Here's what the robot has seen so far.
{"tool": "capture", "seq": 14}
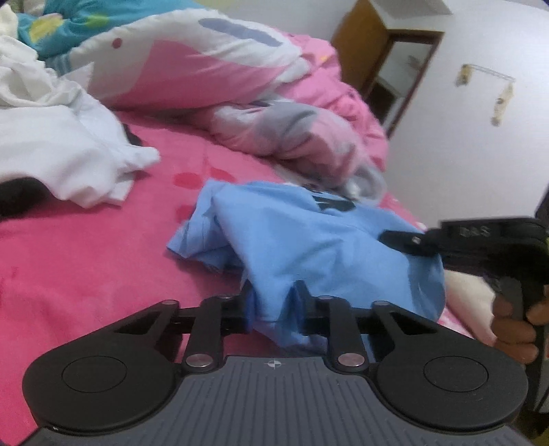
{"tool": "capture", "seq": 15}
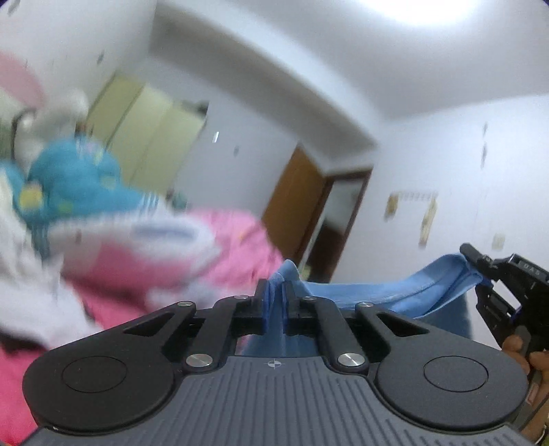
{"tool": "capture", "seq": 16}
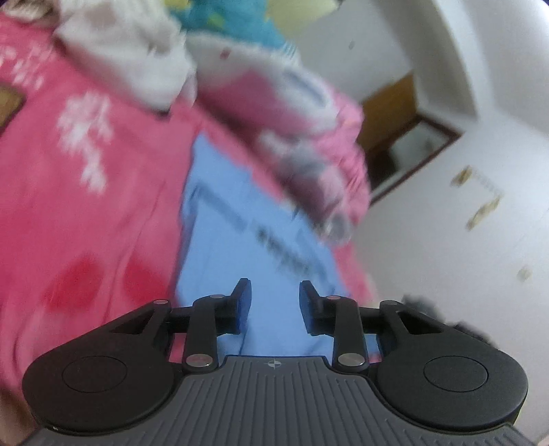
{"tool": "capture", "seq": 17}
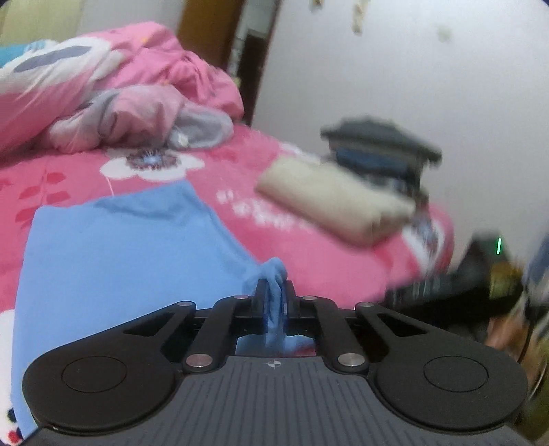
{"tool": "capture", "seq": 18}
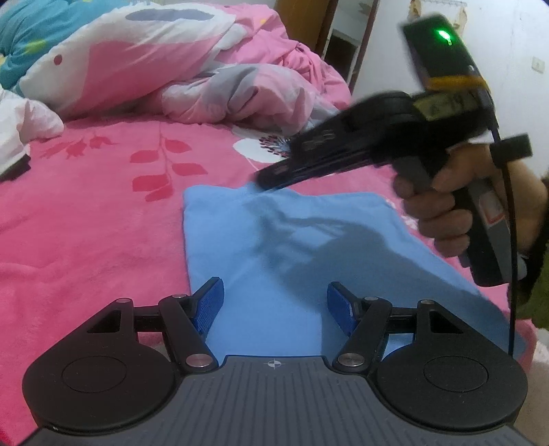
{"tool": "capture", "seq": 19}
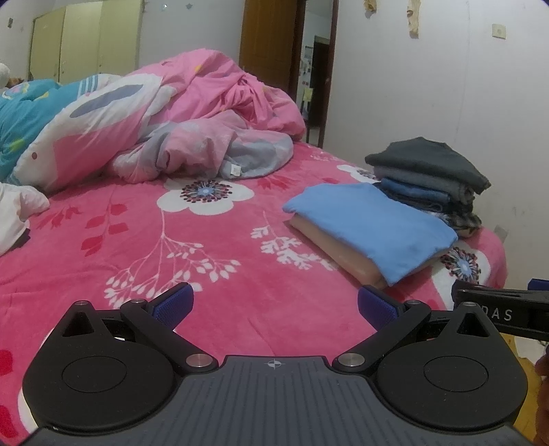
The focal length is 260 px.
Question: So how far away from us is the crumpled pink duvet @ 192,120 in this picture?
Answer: 0.631 m.

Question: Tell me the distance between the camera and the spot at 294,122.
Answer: 1.095 m.

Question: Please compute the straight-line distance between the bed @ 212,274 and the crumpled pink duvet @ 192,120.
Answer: 0.466 m.

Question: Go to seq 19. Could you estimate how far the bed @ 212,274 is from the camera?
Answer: 0.362 m.

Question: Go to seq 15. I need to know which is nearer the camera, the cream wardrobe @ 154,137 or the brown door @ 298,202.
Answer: The cream wardrobe.

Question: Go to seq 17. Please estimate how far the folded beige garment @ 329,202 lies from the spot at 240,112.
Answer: 0.877 m.

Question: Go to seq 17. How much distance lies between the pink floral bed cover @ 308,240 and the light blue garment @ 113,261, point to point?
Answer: 0.231 m.

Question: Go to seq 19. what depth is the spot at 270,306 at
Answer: 0.315 m.

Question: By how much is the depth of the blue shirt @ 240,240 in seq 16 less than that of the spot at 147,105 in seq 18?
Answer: 0.131 m.

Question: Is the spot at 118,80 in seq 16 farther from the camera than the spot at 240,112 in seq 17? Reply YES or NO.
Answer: NO.

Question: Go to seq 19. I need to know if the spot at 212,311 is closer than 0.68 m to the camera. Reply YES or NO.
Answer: YES.

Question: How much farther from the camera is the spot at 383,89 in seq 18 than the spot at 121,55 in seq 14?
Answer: 1.351 m.

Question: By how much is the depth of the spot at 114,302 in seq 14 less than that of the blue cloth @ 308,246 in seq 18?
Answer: 0.070 m.

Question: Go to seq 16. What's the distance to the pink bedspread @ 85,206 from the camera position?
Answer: 0.157 m.

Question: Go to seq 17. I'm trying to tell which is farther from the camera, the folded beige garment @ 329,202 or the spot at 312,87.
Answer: The spot at 312,87.

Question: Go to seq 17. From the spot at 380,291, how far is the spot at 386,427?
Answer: 0.243 m.

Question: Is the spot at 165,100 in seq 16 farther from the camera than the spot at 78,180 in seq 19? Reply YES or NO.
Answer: NO.

